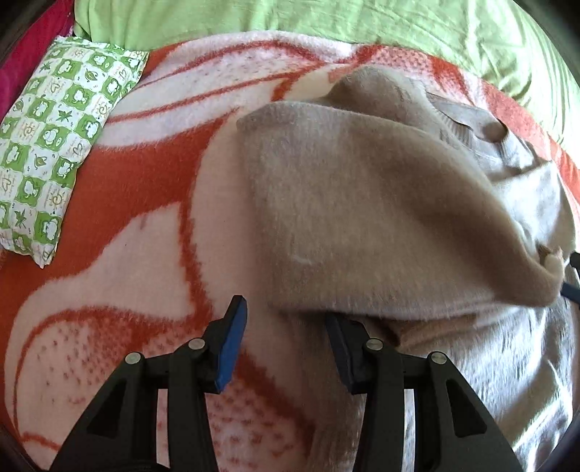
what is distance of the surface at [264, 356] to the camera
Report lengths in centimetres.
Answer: 12.0 cm.
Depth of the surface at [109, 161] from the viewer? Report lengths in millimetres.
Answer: 184 mm.
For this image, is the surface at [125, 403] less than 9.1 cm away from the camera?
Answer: Yes.
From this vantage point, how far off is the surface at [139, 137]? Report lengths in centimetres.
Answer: 18.9 cm.
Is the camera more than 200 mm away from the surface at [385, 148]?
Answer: No.
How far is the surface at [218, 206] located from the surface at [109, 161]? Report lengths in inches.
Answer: 6.6 in.
